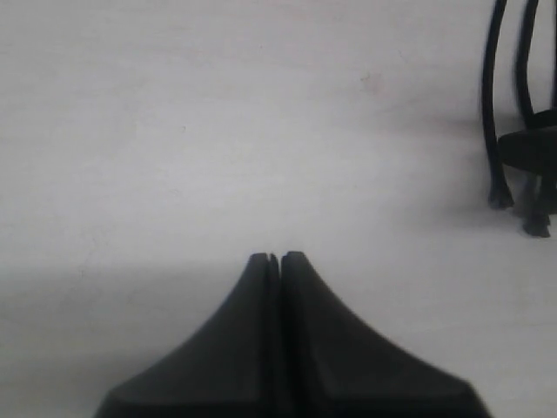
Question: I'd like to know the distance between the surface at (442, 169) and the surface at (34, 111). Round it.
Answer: 28 centimetres

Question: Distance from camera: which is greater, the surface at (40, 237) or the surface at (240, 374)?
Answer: The surface at (40, 237)

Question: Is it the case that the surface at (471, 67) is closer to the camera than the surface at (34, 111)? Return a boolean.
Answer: False

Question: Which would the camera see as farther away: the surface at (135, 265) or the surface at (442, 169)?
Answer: The surface at (442, 169)

